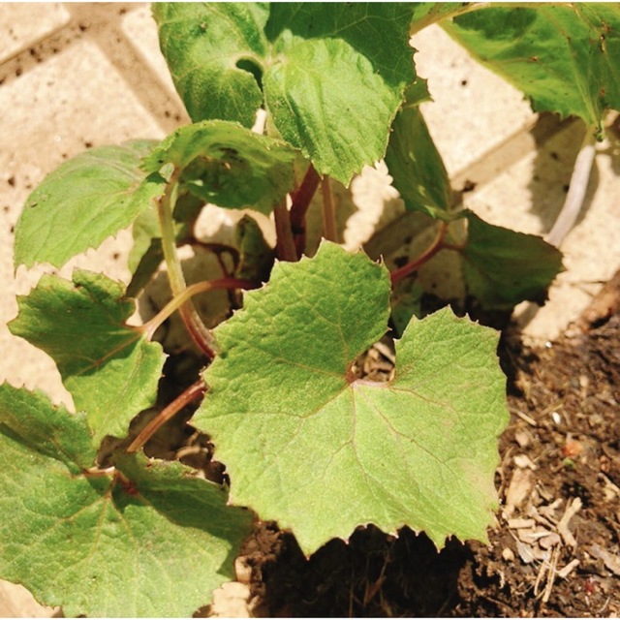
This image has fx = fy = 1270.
What's the camera depth reading for the leaf stalk at (177,271)?
A. 81.7 cm B. 45.1 cm C. 24.9 cm D. 13.7 cm
Answer:
B.
Give the depth of the spot at pixel (139,501) relative to the camera.
A. 90.1 cm B. 20.2 cm C. 190.1 cm D. 42.7 cm
Answer:
D.
Based on this photo, what's the distance between the spot at pixel (139,501) and the wood chip at (551,574)?
A. 32.4 cm B. 7.2 cm C. 69.0 cm D. 15.2 cm
Answer:
D.
